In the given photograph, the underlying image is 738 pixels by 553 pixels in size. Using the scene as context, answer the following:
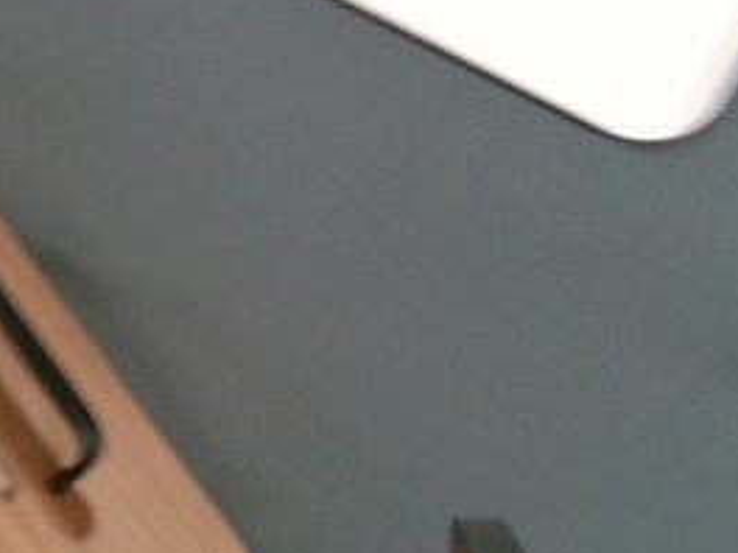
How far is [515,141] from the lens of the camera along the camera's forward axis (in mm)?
545

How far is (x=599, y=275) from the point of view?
1.815 feet

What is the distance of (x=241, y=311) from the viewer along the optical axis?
1.875ft

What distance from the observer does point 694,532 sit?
57.3cm

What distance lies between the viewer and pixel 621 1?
52.7cm

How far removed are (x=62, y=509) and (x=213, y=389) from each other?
0.454 ft

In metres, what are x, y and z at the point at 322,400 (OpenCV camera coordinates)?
(-0.026, 0.064, 0.576)

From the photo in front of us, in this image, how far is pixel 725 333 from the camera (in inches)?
21.79

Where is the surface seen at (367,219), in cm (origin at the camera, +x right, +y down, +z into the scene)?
(-0.2, -3.0, 55.8)

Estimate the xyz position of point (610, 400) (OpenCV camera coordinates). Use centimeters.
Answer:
(11.6, 5.9, 56.4)

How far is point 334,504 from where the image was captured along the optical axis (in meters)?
0.586

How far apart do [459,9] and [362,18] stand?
1.89 inches

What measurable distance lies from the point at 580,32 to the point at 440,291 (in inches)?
5.69

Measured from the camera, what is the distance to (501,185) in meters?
0.550

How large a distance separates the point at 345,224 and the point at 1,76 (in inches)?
7.99

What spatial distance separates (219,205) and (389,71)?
0.112 m

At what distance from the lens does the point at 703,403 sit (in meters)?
0.561

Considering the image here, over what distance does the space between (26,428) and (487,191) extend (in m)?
0.250
